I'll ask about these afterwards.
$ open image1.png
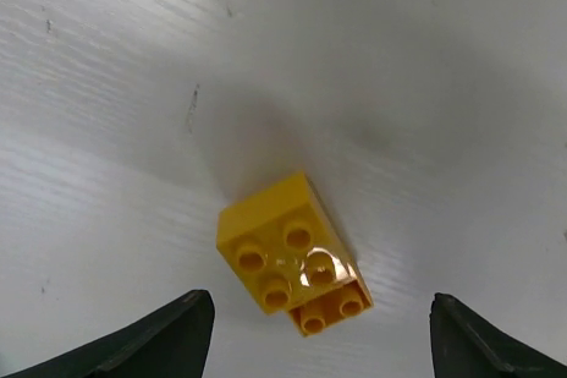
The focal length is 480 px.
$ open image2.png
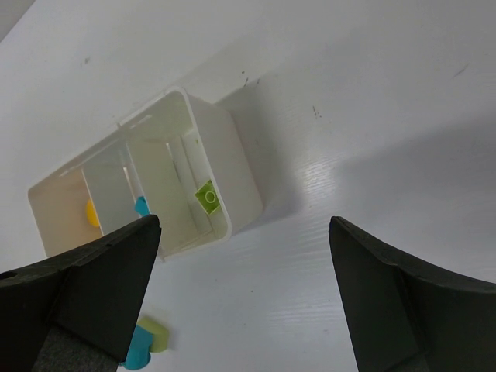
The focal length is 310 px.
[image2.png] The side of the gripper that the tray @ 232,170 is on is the left.
